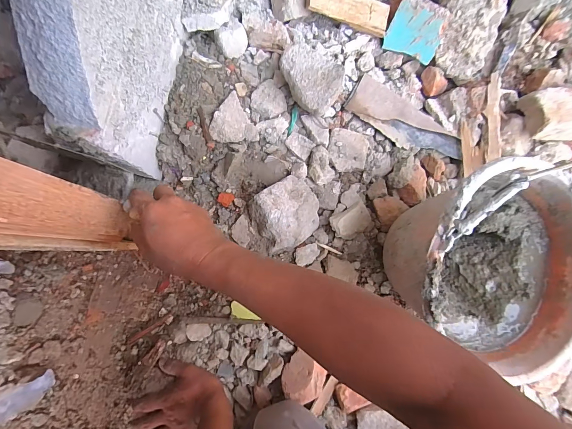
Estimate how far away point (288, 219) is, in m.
0.486
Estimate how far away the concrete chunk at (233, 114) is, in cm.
52.2
